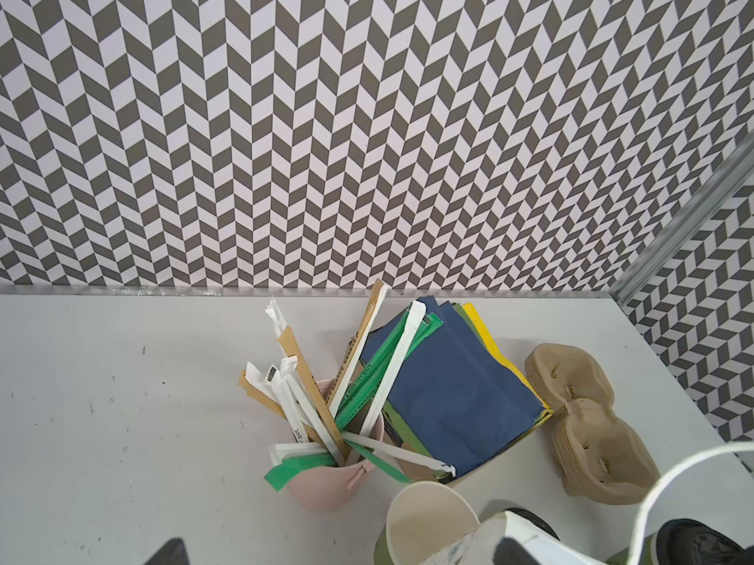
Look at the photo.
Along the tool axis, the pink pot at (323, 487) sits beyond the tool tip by 21.2 centimetres.
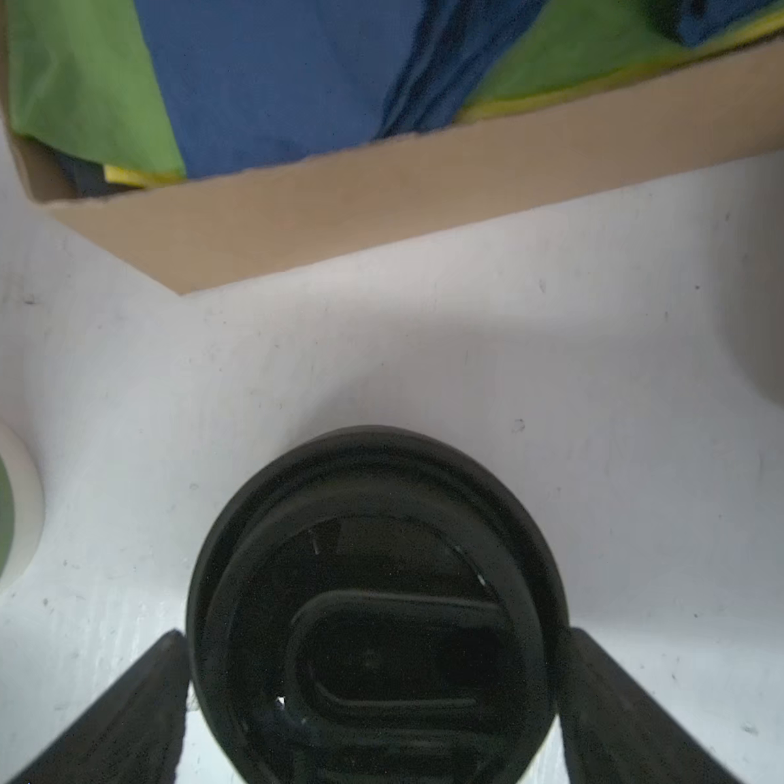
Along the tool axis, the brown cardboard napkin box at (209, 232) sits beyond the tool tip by 4.8 centimetres.
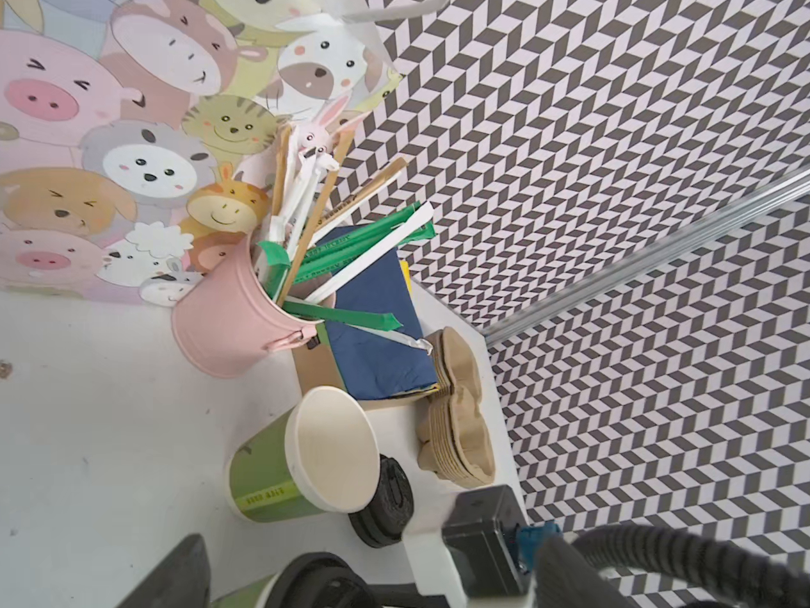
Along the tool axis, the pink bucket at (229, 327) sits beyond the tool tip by 24.1 centimetres.
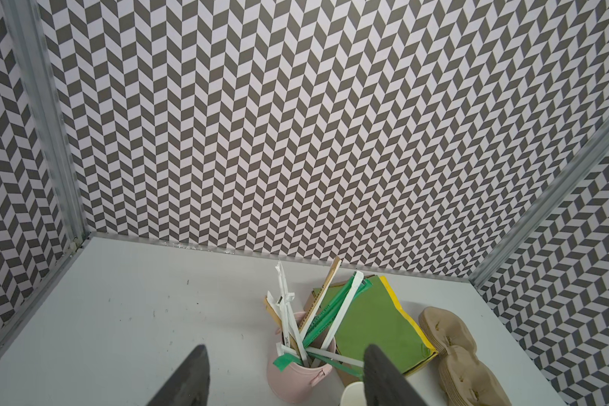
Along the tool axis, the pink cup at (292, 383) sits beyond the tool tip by 18.1 centimetres.
